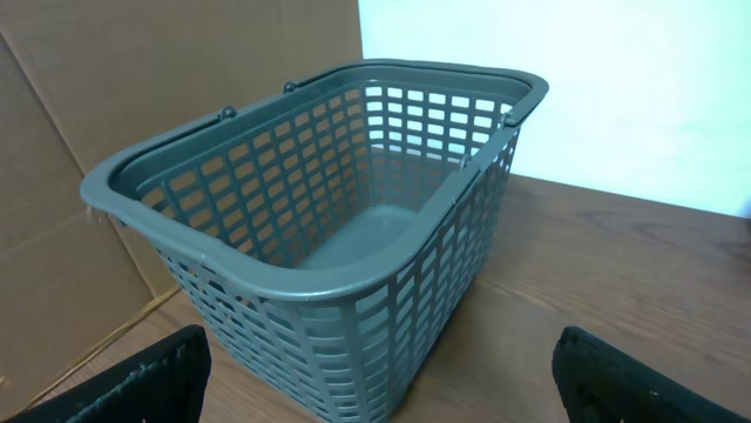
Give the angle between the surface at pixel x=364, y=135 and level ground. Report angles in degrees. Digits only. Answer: 90
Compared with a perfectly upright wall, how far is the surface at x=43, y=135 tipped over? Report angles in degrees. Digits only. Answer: 1
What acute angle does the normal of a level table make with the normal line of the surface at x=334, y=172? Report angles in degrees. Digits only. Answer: 89
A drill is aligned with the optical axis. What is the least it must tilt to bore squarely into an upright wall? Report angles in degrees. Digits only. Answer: 35
